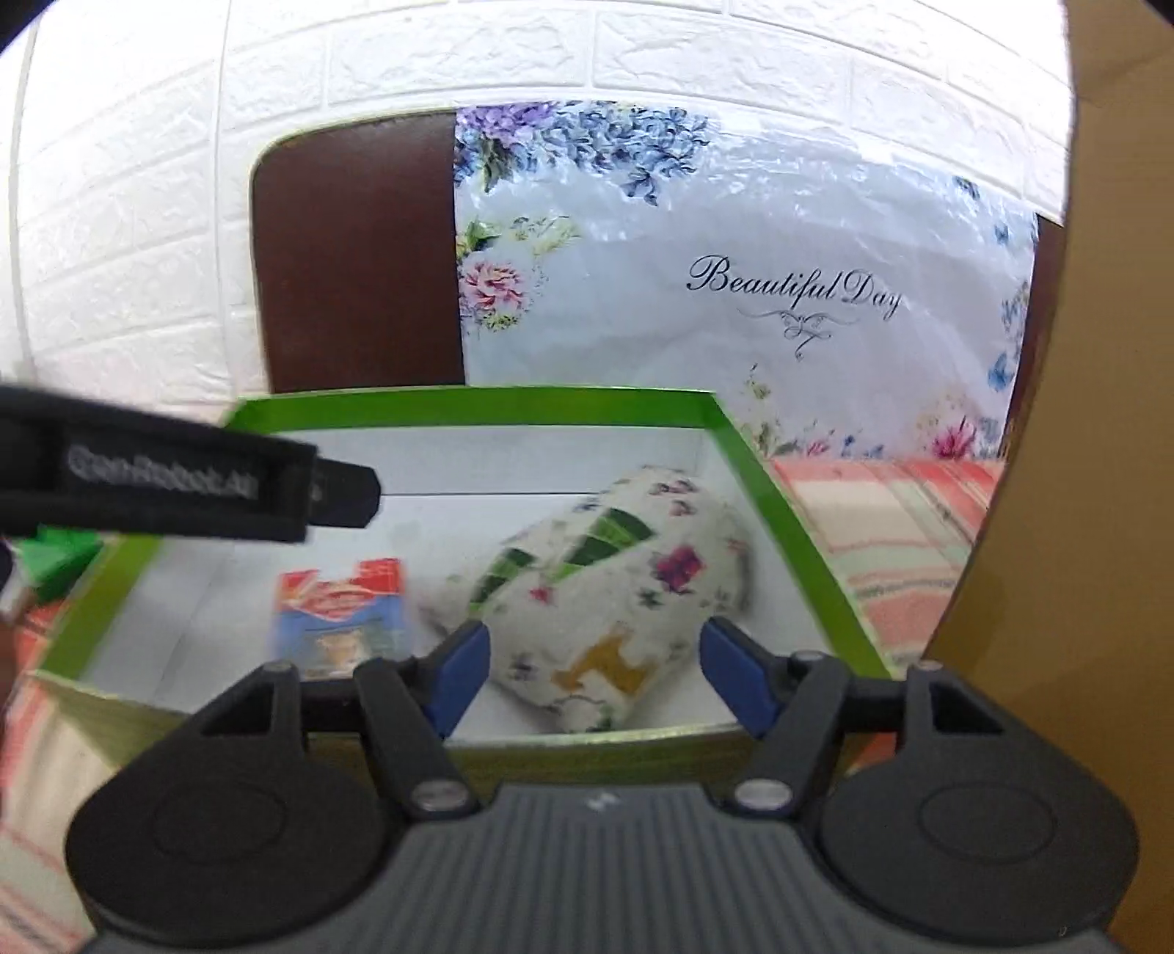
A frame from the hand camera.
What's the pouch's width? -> 3.1 inches
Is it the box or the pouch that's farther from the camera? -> the box
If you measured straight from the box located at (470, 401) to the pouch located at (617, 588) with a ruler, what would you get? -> 5.8 inches
